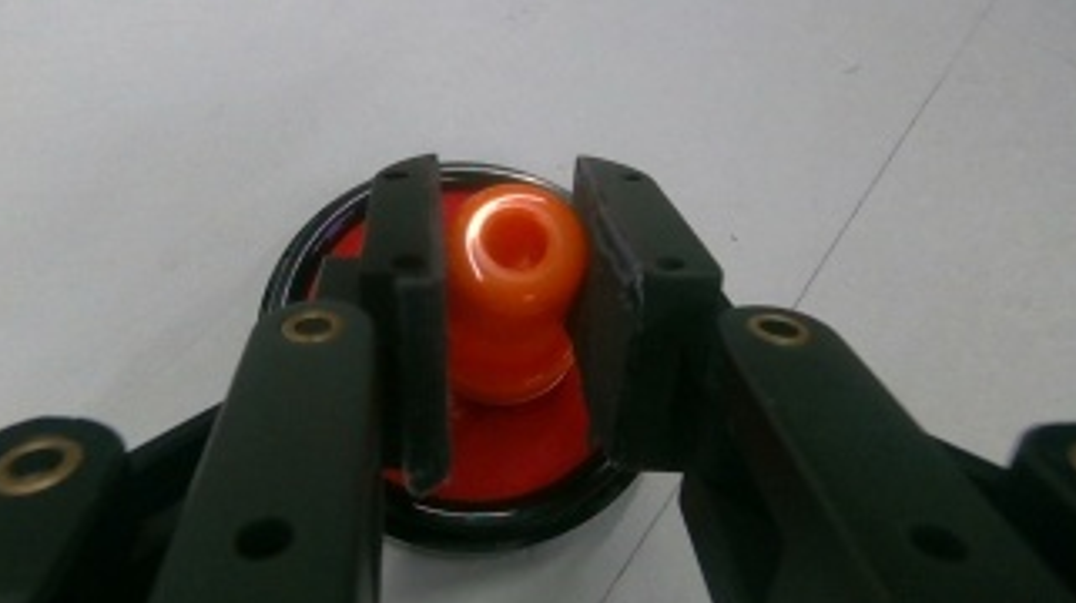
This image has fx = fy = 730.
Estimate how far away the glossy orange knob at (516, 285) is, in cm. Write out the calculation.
True size ≈ 3.0 cm
Edges: (516, 185), (516, 400)
Apparent size = 400 - 185 = 215 px
Distance from the camera = focal length × true size / apparent size = 730 × 3.0 / 215 = 10.2 cm
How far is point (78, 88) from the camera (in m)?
0.15
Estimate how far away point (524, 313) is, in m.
0.09
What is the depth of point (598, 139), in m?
0.15
